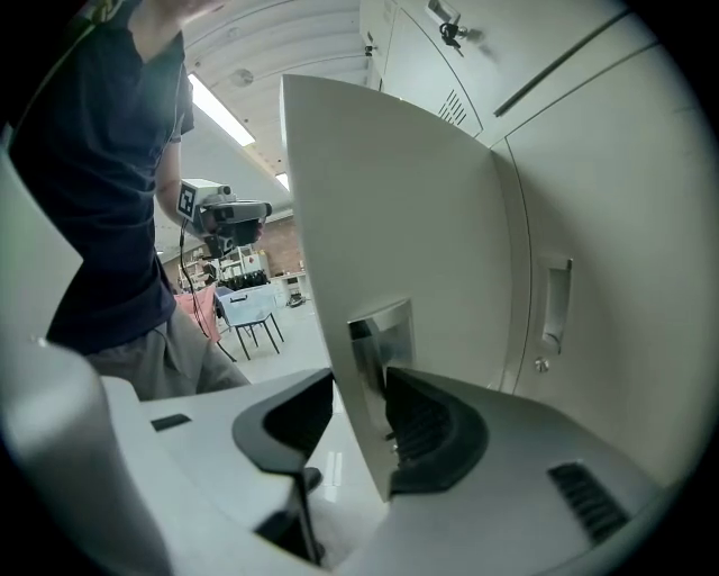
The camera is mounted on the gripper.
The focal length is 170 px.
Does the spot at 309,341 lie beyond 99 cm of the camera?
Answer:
Yes
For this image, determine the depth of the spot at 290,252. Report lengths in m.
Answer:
Roughly 4.737 m
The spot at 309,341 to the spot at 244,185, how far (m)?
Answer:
Roughly 3.298 m
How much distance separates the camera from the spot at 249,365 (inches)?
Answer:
Roughly 57.4 in
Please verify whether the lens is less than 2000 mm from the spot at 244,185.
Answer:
No
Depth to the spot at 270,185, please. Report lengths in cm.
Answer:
Roughly 311.1 cm
